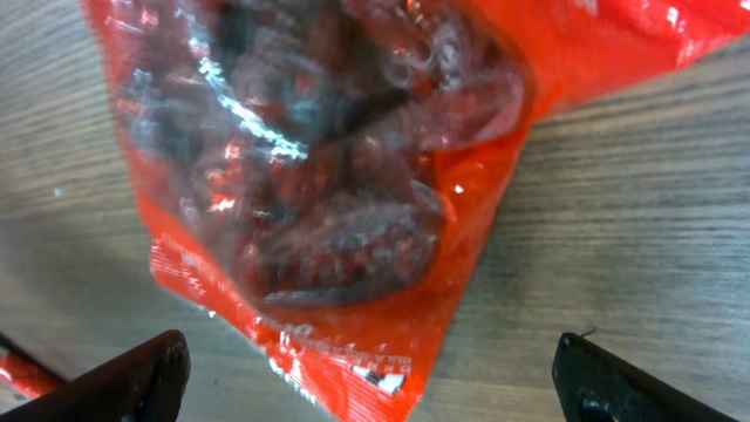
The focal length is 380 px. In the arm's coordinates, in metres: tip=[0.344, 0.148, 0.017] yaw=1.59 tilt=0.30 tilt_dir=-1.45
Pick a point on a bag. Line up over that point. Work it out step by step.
Bag: pixel (349, 230)
Going straight down, the gripper lands at: (374, 340)
Error right in the picture ≈ -0.006 m
Error up in the picture ≈ 0.031 m
Picture right, in the arm's axes = (cos(yaw), sin(yaw)) = (cos(1.59), sin(1.59)) = (-0.019, 1.000)
Picture up, in the arm's axes = (-sin(yaw), cos(yaw)) = (-1.000, -0.019)
Move = error right * picture right + error up * picture up = -0.006 * (-0.019, 1.000) + 0.031 * (-1.000, -0.019) = (-0.031, -0.007) m
Goal = tip + move = (0.344, 0.148) + (-0.031, -0.007) = (0.313, 0.141) m
Distance to move = sqrt((-0.031)^2 + (-0.007)^2) = 0.032 m
Lined up before moving (within 0.02 m)? 0.032 >= 0.02, so no
